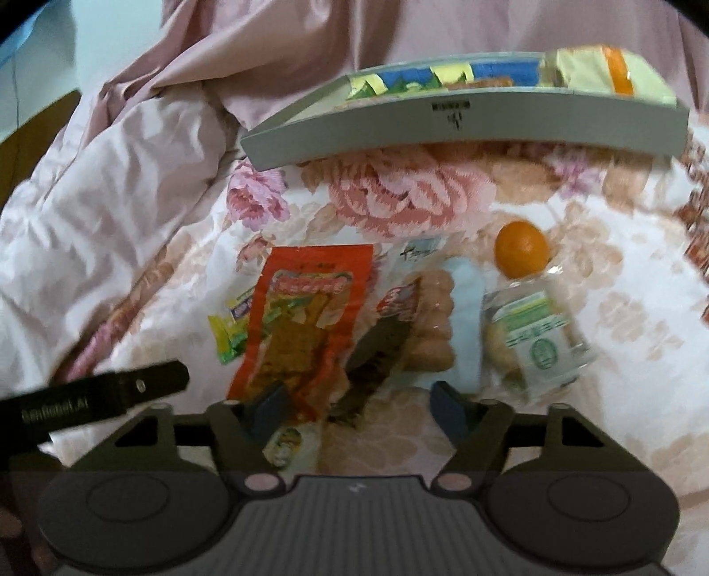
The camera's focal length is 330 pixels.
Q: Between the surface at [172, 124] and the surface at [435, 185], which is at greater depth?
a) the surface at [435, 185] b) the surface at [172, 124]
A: b) the surface at [172, 124]
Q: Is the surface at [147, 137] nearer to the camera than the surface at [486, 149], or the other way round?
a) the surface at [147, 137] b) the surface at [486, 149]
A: b) the surface at [486, 149]
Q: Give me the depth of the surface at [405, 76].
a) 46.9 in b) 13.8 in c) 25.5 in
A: b) 13.8 in
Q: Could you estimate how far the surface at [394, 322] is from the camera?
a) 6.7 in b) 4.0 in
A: a) 6.7 in
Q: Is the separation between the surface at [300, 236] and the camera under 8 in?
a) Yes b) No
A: b) No
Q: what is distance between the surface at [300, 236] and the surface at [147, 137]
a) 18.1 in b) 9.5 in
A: b) 9.5 in
